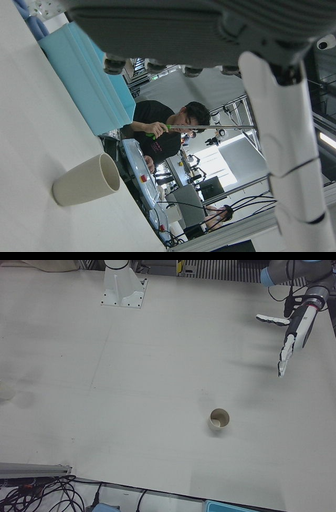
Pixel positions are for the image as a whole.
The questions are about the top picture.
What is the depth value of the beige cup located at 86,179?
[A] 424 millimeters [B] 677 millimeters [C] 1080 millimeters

A

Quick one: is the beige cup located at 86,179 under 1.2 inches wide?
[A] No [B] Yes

A

